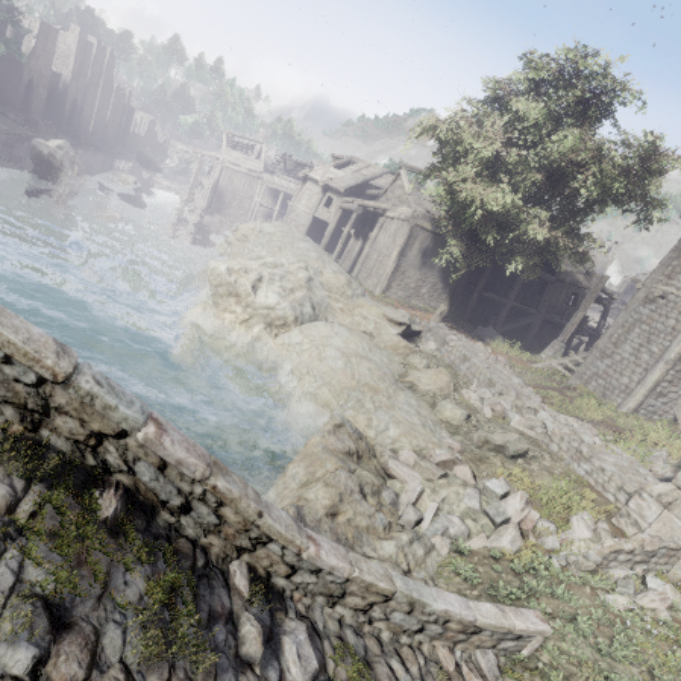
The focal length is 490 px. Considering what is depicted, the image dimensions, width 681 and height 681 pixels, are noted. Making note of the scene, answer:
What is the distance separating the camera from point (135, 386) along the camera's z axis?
12.5 meters

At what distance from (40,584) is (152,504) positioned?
1421 millimetres

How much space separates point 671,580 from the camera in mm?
9215

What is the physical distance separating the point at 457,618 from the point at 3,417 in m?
5.59

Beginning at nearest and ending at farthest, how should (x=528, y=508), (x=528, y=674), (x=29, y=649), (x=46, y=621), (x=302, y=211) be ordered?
(x=29, y=649), (x=46, y=621), (x=528, y=674), (x=528, y=508), (x=302, y=211)

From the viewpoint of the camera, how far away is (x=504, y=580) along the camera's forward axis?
27.4ft

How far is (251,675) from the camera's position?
3701 millimetres

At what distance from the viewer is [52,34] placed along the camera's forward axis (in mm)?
55170

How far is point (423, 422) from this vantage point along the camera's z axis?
12.6 m

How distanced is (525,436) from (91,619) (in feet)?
42.2

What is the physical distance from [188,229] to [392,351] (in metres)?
30.0

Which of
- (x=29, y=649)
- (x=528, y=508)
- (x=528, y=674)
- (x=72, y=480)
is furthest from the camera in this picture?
(x=528, y=508)

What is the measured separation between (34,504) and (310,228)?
142 ft

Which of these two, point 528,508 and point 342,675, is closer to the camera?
point 342,675

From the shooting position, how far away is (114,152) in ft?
245

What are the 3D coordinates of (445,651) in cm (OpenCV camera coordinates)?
(133, 405, 621)

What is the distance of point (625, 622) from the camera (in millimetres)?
7554

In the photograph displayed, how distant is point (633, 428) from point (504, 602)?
11123 mm

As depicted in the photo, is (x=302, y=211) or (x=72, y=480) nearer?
(x=72, y=480)

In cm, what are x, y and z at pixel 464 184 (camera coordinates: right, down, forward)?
(493, -630, 2099)

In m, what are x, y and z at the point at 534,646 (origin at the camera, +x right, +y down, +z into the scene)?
(2.68, 4.30, 6.83)

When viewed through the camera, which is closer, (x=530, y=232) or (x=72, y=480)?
(x=72, y=480)

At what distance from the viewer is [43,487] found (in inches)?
128
